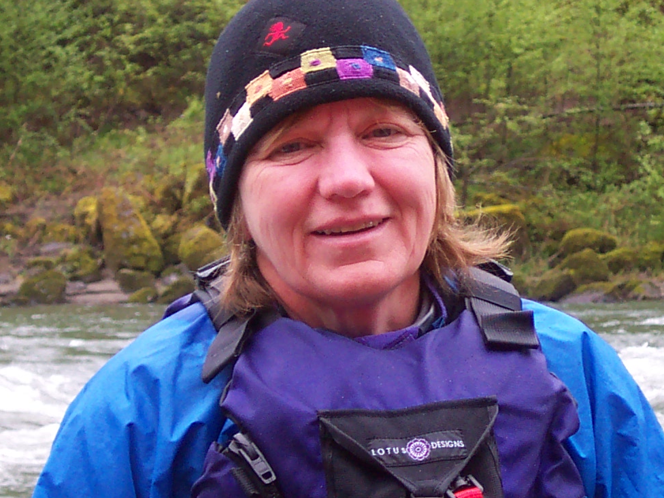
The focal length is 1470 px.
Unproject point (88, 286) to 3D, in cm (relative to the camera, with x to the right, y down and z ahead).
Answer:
(-330, 51, 2009)

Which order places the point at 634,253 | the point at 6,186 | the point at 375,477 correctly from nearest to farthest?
the point at 375,477 → the point at 634,253 → the point at 6,186

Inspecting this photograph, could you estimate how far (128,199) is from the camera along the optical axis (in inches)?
841

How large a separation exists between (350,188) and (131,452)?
1.34 feet

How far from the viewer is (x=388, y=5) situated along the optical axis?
6.18ft

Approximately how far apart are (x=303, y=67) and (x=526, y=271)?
58.6 ft

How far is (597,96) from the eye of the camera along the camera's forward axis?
882 inches

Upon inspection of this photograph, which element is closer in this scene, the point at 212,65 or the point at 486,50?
the point at 212,65

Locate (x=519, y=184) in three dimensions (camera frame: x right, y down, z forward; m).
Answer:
(2.81, -0.97, 22.05)

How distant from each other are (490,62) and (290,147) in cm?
2067

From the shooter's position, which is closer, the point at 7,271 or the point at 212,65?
the point at 212,65

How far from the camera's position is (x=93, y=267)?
67.3ft

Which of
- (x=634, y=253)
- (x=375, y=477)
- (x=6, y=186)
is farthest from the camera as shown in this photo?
(x=6, y=186)

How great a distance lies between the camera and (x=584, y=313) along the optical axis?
1581 centimetres

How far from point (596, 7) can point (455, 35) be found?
2456 millimetres

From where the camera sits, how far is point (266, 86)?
181cm

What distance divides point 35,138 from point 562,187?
9.14m

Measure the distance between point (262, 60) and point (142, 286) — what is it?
17.7 m

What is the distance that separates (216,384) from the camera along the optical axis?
5.66 feet

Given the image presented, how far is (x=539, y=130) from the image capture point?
73.8ft

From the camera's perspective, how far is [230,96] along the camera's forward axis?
1874mm

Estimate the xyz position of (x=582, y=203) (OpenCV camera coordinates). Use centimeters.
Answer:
(365, -66, 2136)

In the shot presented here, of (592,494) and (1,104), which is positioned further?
(1,104)
